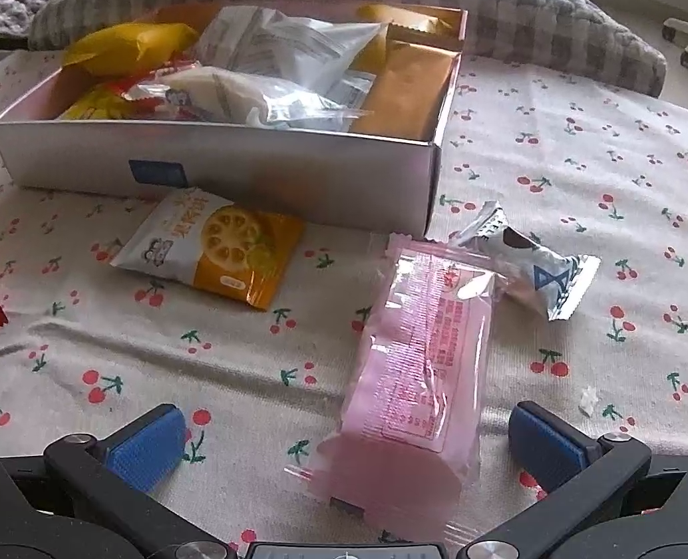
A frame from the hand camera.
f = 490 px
Operator: Work out how far the glossy pink oblong wafer pack at (414, 376) is from the camera's viewpoint.
Robot: 13.4 centimeters
Operator: How far is pixel (629, 5) from where the picture was taken?
Robot: 165.3 centimeters
Operator: Taking depth into account, what's the distance between the glossy pink oblong wafer pack at (414, 376) and pixel (629, 5)?
Robot: 229.9 centimeters
Operator: Which one's further back, pixel (677, 116) or pixel (679, 453)?
Robot: Pixel (677, 116)
Operator: Does pixel (124, 289) or pixel (538, 95) sit farther from the camera?
Robot: Pixel (538, 95)
Operator: Calculate the distance from pixel (388, 68) to pixel (100, 154).
Robot: 14.8 centimeters
Operator: Determine the distance from pixel (538, 95) to pixel (677, 116).
Robot: 12.0 centimeters
